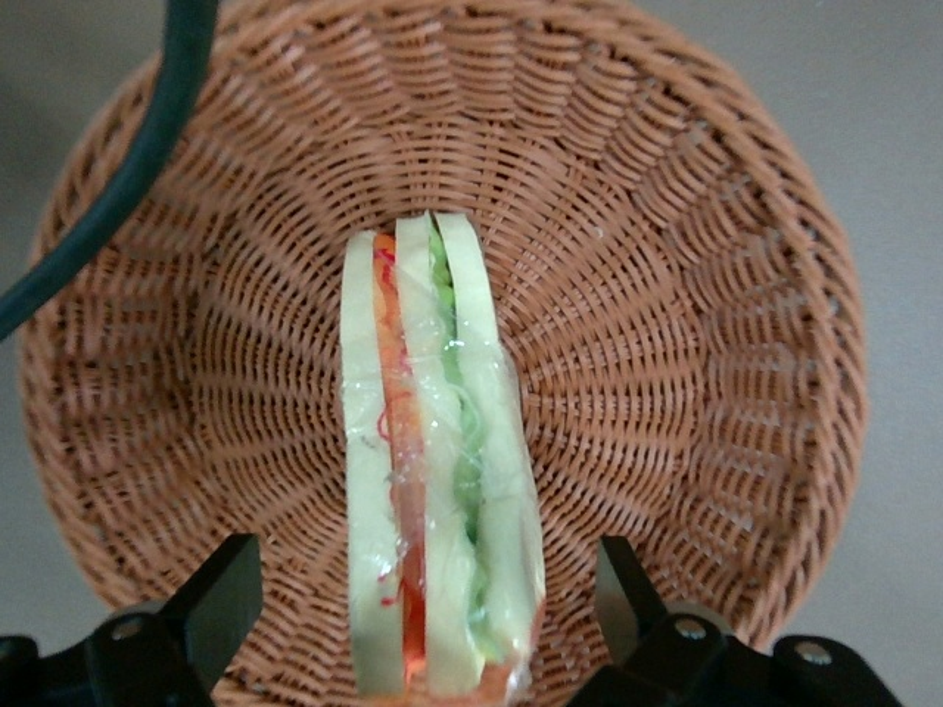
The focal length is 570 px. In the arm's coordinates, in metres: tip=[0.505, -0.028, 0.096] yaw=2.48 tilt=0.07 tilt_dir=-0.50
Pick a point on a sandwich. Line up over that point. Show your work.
Sandwich: pixel (429, 472)
Spot straight below the gripper: (433, 544)
Gap right in the image: about 0.001 m
Gap up in the image: about 0.023 m
Image right, in the arm's axes = (cos(yaw), sin(yaw)) = (cos(2.48), sin(2.48)) = (-0.789, 0.614)
Image up, in the arm's axes = (-sin(yaw), cos(yaw)) = (-0.614, -0.789)
Move = gap right * image right + gap up * image up = 0.001 * (-0.789, 0.614) + 0.023 * (-0.614, -0.789) = (-0.015, -0.018) m
Target = tip + move = (0.505, -0.028) + (-0.015, -0.018) = (0.490, -0.046) m
Distance to move = sqrt((-0.015)^2 + (-0.018)^2) = 0.023 m
Already lined up (within 0.02 m)? 0.023 >= 0.02, so no
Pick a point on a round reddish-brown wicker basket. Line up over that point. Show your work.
Round reddish-brown wicker basket: pixel (707, 293)
Spot straight below the gripper: (433, 544)
Gap right in the image: about 0.095 m
Gap up in the image: about 0.067 m
Image right, in the arm's axes = (cos(yaw), sin(yaw)) = (cos(2.48), sin(2.48)) = (-0.789, 0.614)
Image up, in the arm's axes = (-sin(yaw), cos(yaw)) = (-0.614, -0.789)
Move = gap right * image right + gap up * image up = 0.095 * (-0.789, 0.614) + 0.067 * (-0.614, -0.789) = (-0.116, 0.005) m
Target = tip + move = (0.505, -0.028) + (-0.116, 0.005) = (0.389, -0.023) m
Distance to move = sqrt((-0.116)^2 + 0.005^2) = 0.116 m
Already lined up (within 0.02 m)? 0.116 >= 0.02, so no
